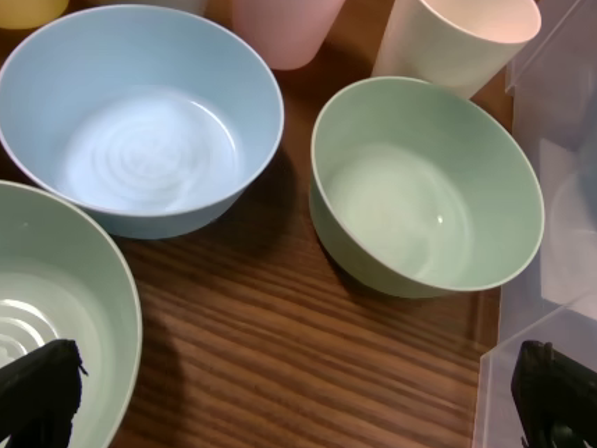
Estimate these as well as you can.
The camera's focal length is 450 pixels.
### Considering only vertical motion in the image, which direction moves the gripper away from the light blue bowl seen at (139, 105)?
down

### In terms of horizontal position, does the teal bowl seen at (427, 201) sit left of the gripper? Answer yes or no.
no

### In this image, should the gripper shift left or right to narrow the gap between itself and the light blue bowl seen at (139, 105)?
left

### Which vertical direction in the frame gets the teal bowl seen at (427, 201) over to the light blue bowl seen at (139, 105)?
up

